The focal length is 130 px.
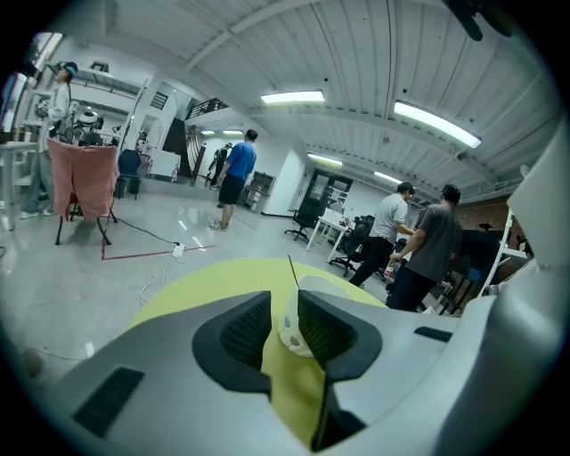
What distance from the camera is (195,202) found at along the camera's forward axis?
123.34 inches

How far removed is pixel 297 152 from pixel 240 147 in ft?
11.504

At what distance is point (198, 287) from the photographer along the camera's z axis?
0.202 metres

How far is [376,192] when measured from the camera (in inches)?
177.72

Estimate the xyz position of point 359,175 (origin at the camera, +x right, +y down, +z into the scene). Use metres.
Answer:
(2.931, -1.964, 4.655)

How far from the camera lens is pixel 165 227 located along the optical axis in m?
1.594

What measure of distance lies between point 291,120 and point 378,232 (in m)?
3.835

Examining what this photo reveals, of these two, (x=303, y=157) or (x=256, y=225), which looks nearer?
(x=256, y=225)

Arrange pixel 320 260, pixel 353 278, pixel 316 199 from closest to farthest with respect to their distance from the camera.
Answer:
pixel 353 278 → pixel 320 260 → pixel 316 199

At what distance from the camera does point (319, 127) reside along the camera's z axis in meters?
3.307

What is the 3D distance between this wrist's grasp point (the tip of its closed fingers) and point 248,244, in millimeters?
2230

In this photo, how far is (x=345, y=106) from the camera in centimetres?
205.3

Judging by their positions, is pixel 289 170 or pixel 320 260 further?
pixel 289 170

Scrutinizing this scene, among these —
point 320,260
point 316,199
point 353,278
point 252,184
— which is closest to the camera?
point 353,278

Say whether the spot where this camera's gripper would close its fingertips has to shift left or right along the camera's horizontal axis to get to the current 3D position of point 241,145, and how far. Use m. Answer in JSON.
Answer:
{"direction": "left", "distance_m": 0.648}

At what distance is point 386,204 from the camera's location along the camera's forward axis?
1.626m

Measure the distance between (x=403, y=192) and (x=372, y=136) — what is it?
207.5 centimetres

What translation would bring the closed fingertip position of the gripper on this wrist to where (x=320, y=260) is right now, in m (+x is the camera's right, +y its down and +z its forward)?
(0.751, 0.673, 2.595)

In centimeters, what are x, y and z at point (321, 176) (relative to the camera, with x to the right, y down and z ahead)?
(158.2, -202.1, 528.5)

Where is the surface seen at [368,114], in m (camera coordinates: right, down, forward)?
(1.668, -2.196, 1.949)

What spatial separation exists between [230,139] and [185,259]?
5.746m

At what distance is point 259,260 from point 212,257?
1398 mm

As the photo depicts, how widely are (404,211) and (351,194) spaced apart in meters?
3.759

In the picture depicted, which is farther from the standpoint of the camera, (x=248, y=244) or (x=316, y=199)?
(x=316, y=199)

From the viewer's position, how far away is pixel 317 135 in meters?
3.820

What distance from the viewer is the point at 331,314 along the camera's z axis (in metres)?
0.059

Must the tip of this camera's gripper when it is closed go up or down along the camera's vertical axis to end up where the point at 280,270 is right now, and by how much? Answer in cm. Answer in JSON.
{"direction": "down", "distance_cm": 8.2}
